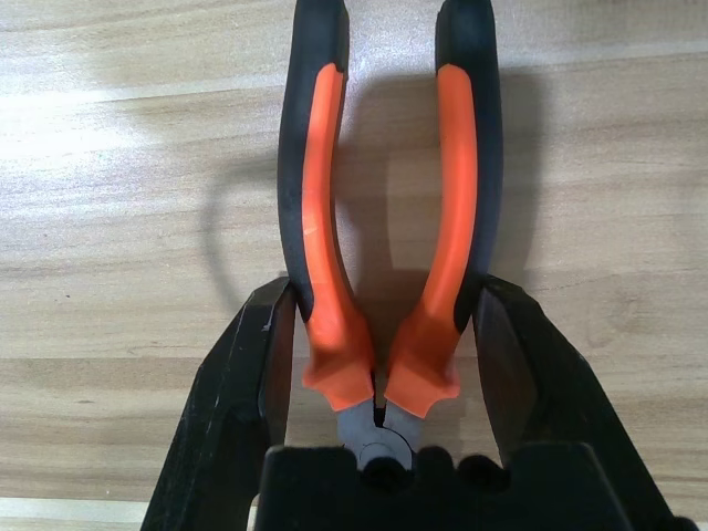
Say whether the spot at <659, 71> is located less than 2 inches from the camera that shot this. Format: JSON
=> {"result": false}
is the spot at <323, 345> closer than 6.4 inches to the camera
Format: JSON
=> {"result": true}
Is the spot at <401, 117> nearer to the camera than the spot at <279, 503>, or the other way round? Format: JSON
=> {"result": "spot at <279, 503>"}
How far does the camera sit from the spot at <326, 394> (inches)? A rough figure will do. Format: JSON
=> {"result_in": 5}
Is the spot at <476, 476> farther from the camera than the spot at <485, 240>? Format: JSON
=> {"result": false}
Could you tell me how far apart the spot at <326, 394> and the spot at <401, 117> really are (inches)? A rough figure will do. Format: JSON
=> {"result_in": 3}
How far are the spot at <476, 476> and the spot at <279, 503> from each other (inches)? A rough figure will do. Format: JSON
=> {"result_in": 1}
